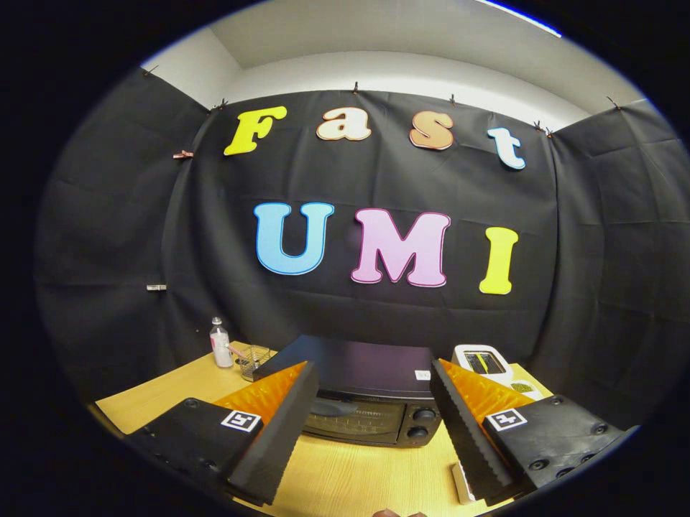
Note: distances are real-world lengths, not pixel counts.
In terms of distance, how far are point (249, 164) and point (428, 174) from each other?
2.557 ft

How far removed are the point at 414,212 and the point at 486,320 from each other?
22.84 inches

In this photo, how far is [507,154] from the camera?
80.7cm

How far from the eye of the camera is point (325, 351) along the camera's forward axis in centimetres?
46.4

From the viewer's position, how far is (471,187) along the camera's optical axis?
2.708 feet

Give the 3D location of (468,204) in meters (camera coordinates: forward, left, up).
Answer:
(0.824, -0.487, 0.256)

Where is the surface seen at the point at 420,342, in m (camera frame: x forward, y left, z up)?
(0.820, -0.286, -0.375)

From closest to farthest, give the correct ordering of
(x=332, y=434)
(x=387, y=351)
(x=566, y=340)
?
(x=332, y=434) < (x=387, y=351) < (x=566, y=340)

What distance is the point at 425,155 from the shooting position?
2.785 feet

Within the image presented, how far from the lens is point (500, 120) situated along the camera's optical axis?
0.813 meters

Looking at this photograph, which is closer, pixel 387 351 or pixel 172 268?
pixel 387 351

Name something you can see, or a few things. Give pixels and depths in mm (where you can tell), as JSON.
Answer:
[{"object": "screen", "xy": [479, 360], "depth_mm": 455}, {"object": "small dish", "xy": [523, 388], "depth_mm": 420}, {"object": "wire holder", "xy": [253, 361]}, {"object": "small clear bottle", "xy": [220, 345]}, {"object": "wooden table", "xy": [367, 477]}, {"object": "black toaster oven", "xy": [367, 390], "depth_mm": 308}]

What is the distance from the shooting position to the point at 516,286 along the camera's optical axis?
0.786m

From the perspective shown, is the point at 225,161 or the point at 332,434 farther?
the point at 225,161

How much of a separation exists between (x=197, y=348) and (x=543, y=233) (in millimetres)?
1739

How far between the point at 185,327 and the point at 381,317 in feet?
3.020

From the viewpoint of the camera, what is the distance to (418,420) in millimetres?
264

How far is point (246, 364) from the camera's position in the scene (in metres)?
0.623
